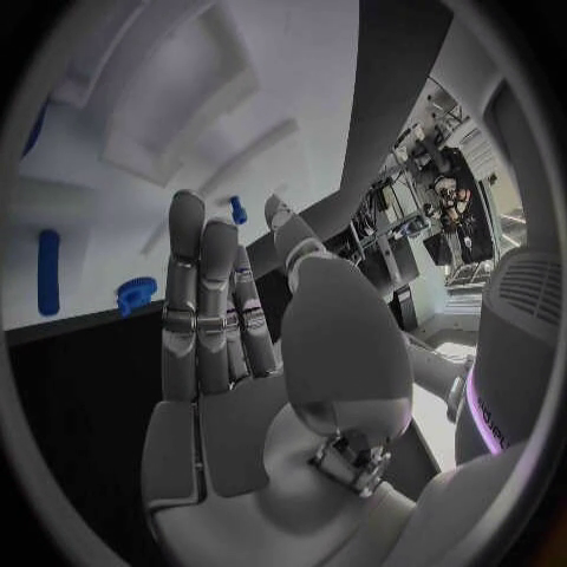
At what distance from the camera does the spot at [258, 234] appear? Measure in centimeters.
It's roughly 27.6 cm from the lens.
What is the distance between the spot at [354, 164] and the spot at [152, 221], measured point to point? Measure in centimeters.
Roughly 24.4 cm.
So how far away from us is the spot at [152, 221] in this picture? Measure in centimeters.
It's about 11.0 cm away.
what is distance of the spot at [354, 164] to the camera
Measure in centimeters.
It's about 18.3 cm away.
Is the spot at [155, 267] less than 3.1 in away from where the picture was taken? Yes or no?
no
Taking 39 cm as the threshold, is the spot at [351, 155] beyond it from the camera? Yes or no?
no
